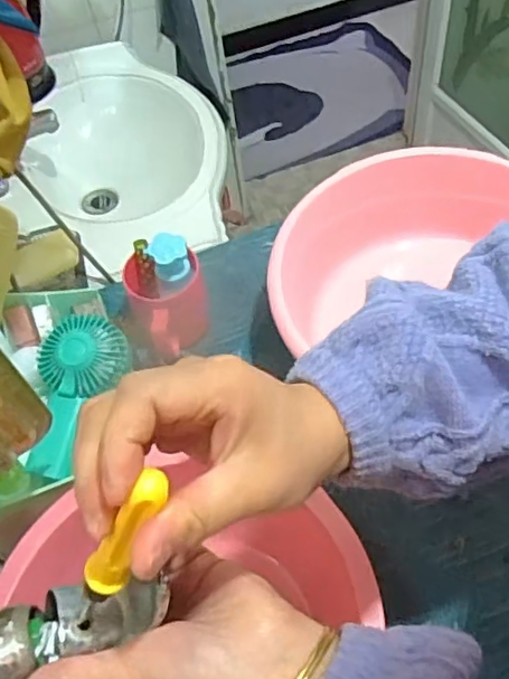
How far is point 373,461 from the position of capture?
0.957 feet

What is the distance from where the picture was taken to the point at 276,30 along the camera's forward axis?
2.37 metres

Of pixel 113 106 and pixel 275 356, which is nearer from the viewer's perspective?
pixel 275 356

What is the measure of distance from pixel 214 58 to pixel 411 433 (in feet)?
4.35

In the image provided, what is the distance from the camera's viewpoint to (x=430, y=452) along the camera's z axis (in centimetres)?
29.6

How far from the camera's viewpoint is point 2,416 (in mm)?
413

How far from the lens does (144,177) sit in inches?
44.31

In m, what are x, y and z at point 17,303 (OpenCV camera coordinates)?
(-0.253, -0.042, 0.696)

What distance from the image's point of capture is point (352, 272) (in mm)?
763

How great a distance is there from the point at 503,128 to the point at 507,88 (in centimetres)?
15.2

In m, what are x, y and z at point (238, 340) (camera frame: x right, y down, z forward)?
(-0.016, -0.002, 0.725)

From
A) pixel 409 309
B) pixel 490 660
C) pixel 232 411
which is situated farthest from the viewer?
pixel 490 660

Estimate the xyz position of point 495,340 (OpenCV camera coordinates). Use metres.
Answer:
(0.115, 0.000, 0.292)

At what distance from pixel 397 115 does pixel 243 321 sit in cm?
166.0

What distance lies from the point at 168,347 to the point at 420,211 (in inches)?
12.99

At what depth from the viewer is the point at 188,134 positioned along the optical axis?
3.620 feet

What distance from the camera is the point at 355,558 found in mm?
480

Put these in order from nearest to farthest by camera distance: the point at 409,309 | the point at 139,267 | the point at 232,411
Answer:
the point at 232,411 → the point at 409,309 → the point at 139,267

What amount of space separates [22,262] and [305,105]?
175.0 centimetres

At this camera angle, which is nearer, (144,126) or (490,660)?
(490,660)

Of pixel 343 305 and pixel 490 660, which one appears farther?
pixel 343 305

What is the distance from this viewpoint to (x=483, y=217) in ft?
2.37

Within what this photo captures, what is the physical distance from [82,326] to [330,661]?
1.266ft
